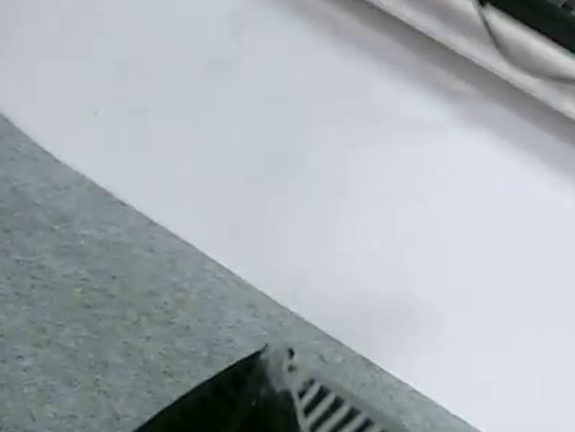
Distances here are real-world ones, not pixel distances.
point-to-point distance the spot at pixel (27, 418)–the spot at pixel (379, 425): 27.5 cm
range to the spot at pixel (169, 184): 54.8 cm
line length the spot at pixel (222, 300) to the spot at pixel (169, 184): 11.4 cm
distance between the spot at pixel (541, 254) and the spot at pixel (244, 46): 26.9 cm
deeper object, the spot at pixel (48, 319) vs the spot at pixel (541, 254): The spot at pixel (541, 254)
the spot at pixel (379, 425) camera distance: 10.3 cm
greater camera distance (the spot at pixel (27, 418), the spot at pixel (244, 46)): The spot at pixel (244, 46)
